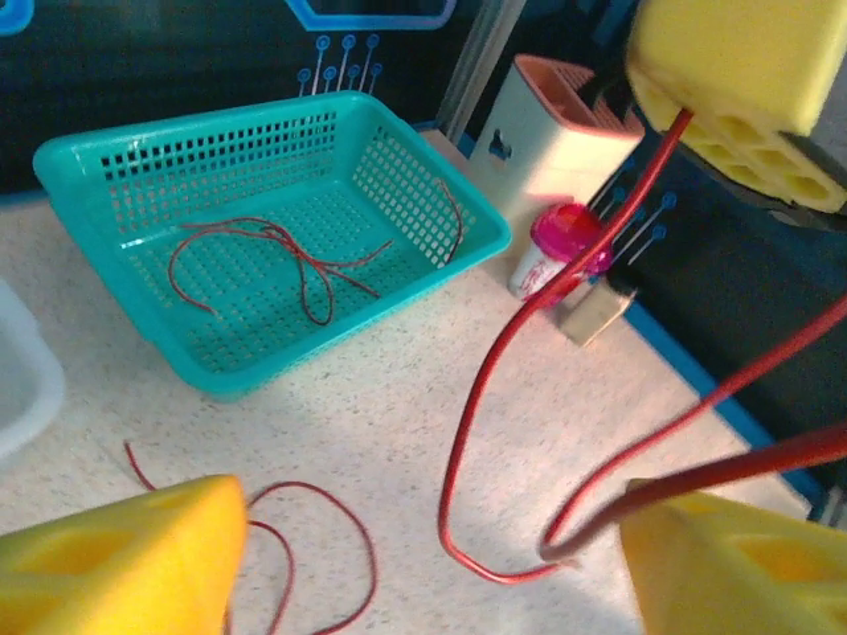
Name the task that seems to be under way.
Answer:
Picking up and sorting red wires
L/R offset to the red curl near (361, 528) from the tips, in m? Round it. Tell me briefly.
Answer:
Approximately 0.05 metres left.
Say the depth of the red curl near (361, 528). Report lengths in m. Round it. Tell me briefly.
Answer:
Depth: 0.41 metres.
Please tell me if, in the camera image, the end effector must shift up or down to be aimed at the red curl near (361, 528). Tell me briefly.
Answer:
Camera frame says down.
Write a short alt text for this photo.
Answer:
Yellow gripper fingers near red wires on a speckled tabletop, with a teal plastic basket behind them.
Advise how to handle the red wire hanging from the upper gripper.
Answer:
Grip it firmly but gently, and move it slowly so it doesn't snag or tangle with the other wires.
